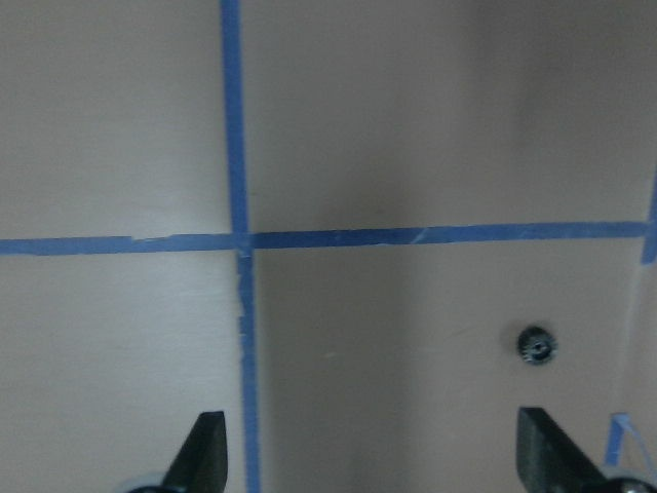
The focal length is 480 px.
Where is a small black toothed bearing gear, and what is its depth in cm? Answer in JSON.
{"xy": [537, 344], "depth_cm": 29.8}
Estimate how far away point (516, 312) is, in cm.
29.4
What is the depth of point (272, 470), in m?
0.32
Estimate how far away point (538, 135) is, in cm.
26.8
